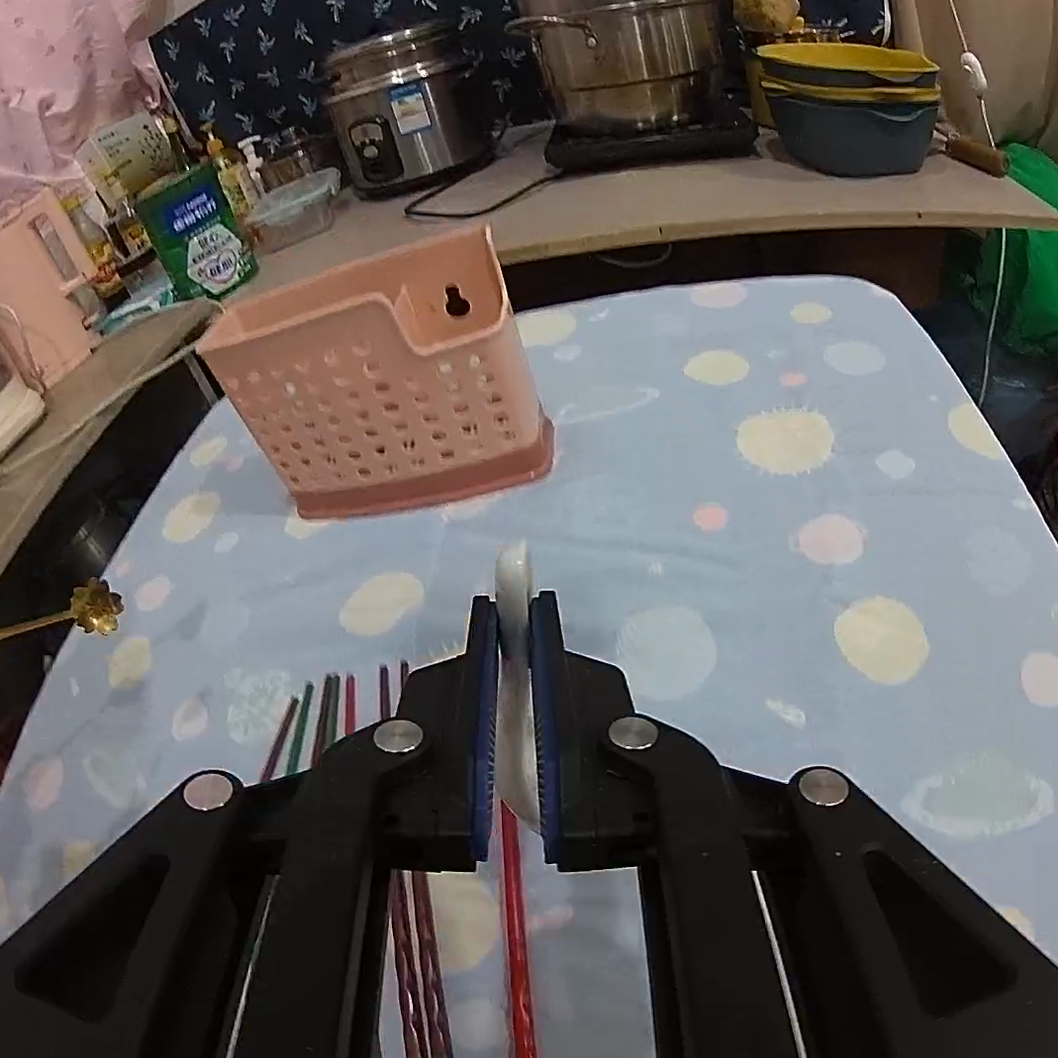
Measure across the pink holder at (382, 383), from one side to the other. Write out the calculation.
Physical size ≈ 16.2 cm
Edge pixels: (342, 266), (408, 507)
Size in pixels = √((408 - 342)² + (507 - 266)²) = 250 px
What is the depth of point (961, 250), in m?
0.647
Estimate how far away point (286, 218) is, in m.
0.825
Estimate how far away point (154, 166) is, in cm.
102.7
